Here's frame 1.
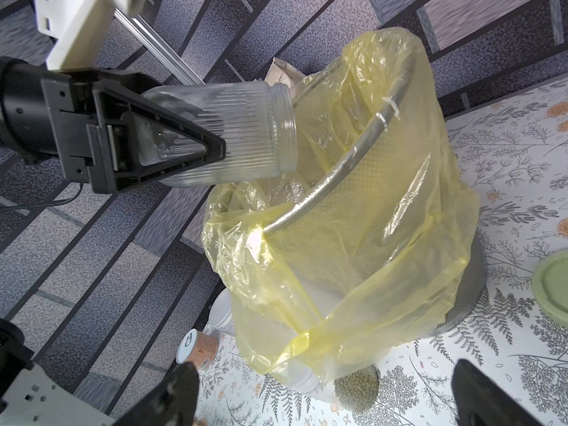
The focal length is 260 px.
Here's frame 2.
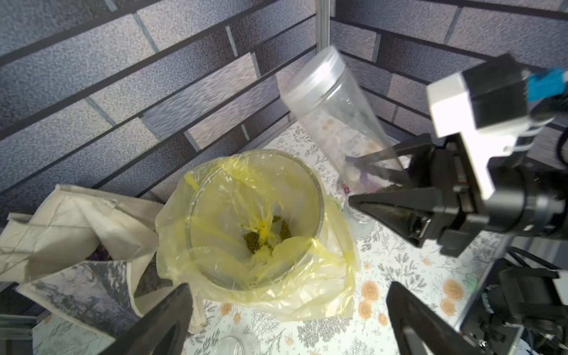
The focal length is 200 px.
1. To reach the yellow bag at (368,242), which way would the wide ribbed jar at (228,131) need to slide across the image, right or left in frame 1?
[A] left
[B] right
B
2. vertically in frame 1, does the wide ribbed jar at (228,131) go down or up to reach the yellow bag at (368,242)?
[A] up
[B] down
B
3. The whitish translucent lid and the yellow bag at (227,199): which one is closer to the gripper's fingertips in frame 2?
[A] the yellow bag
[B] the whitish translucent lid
B
